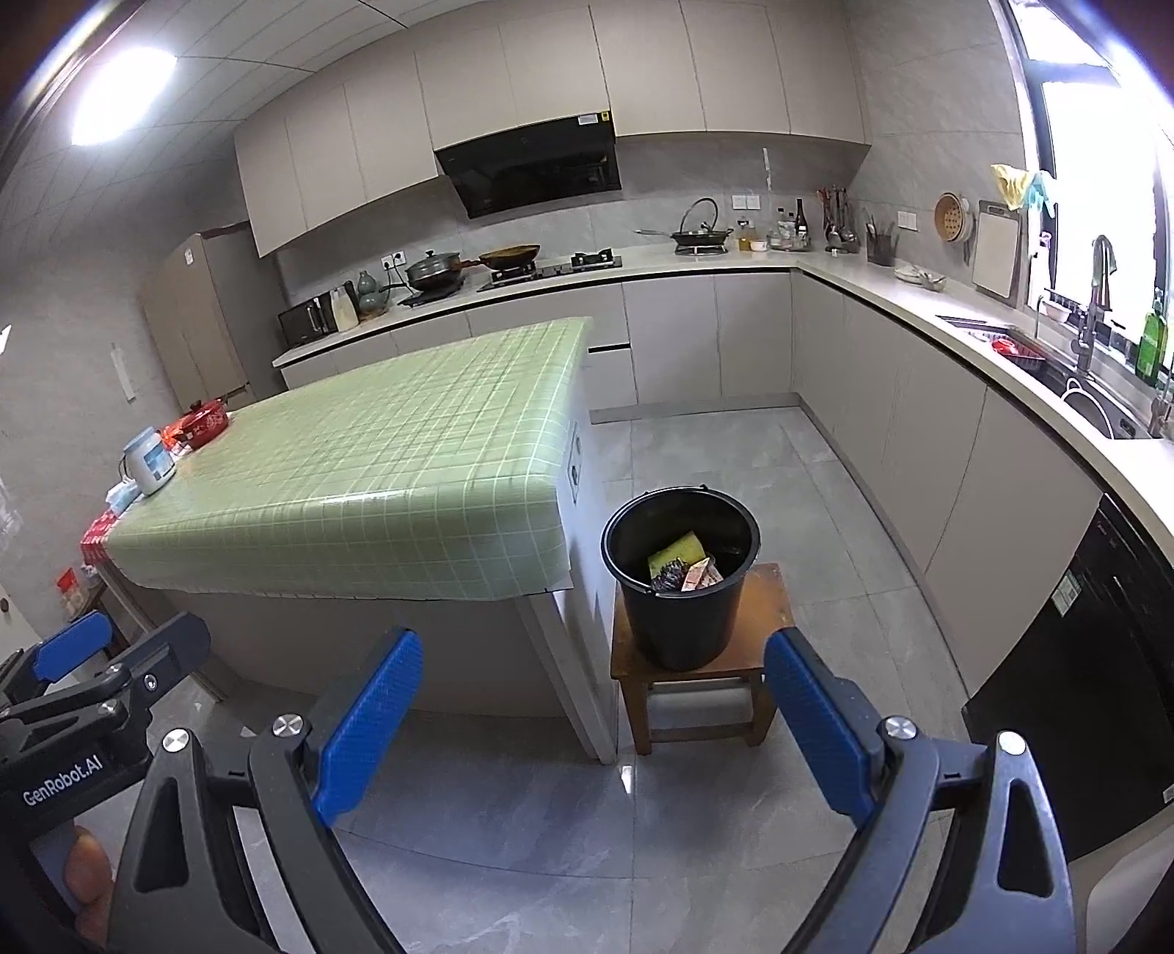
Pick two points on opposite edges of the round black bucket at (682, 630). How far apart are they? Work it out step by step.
Actual size: about 30.0 cm
Opposite edges: (659, 490), (723, 650)
Apparent size = sqrt((723 - 659)^2 + (650 - 490)^2) = 172 px
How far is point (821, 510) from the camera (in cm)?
162.2
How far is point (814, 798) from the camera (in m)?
0.831
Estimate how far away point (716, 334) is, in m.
2.082
